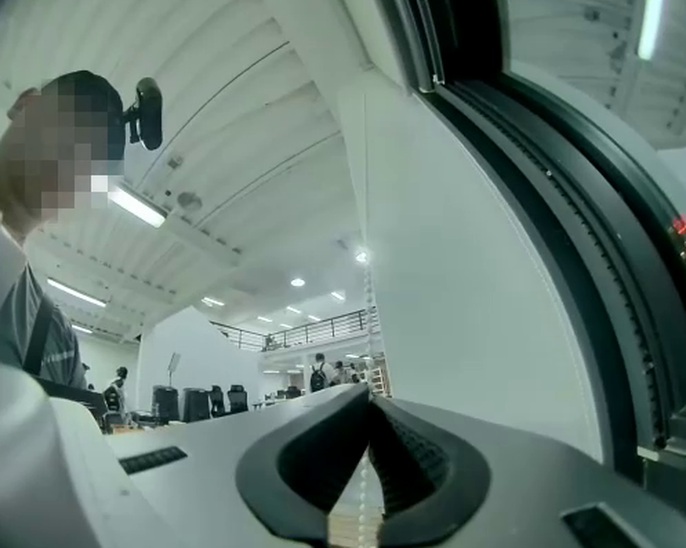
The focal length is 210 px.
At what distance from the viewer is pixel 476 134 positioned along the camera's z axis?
0.296m

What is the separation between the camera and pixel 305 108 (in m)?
1.168

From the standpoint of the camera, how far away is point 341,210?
190.7cm

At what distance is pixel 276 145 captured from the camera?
137.7cm

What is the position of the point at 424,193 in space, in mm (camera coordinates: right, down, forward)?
(137, -140, 331)

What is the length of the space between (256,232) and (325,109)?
1375mm

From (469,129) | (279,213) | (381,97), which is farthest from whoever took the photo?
(279,213)

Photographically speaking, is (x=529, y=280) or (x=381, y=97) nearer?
(x=529, y=280)

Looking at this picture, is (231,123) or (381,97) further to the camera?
(231,123)

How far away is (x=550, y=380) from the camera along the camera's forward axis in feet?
0.482

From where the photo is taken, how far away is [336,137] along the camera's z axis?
1365 millimetres

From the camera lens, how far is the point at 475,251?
9.86 inches

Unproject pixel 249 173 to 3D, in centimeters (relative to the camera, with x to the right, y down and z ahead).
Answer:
(-75.0, -79.6, 154.0)

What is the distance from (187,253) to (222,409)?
325.9cm

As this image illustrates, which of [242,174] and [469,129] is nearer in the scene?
[469,129]

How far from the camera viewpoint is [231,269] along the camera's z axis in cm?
236.6

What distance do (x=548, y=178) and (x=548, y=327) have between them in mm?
185

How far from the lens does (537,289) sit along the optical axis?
0.191m

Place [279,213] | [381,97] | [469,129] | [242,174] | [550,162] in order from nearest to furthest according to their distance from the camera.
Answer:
[550,162], [469,129], [381,97], [242,174], [279,213]

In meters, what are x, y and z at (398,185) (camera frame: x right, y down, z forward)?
(0.100, -0.168, 0.370)

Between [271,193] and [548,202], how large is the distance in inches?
74.23

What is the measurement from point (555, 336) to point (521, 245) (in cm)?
12.6

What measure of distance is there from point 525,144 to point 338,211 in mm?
1783
